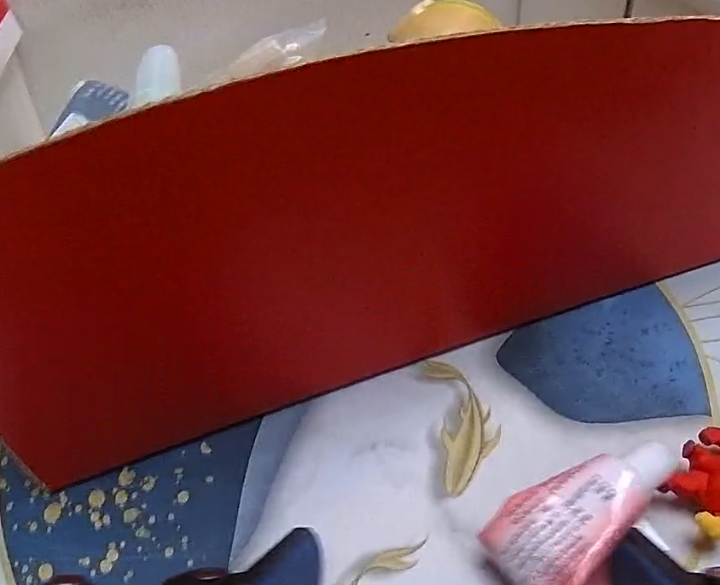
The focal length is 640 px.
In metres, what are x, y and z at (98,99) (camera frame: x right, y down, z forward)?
(-0.103, -0.077, 0.228)

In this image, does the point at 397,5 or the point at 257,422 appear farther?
the point at 397,5

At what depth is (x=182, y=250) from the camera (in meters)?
0.139

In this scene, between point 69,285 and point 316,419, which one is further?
point 316,419

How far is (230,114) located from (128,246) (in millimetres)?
37

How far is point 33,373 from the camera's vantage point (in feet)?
0.480

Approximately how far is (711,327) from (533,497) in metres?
0.108

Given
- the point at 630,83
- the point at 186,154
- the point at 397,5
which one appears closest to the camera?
the point at 186,154

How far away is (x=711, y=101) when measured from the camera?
0.522 ft

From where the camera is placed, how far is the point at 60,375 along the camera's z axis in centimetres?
15.0

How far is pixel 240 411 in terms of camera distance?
18.7cm

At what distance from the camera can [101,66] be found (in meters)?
0.291

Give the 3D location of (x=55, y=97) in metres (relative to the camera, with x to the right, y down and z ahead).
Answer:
(-0.157, -0.103, 0.290)

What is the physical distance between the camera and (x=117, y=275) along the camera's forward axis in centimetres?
13.7

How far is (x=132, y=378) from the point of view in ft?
0.527

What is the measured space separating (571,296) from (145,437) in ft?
0.469

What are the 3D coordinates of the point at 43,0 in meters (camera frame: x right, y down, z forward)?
(-0.156, -0.143, 0.257)

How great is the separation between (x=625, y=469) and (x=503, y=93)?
93mm

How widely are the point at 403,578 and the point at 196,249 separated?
0.313ft

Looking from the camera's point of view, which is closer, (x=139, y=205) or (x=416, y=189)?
(x=139, y=205)

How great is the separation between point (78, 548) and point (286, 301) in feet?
0.317

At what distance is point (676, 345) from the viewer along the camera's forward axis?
0.196 m

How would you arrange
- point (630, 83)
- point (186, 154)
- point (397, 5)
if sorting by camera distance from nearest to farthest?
point (186, 154) → point (630, 83) → point (397, 5)
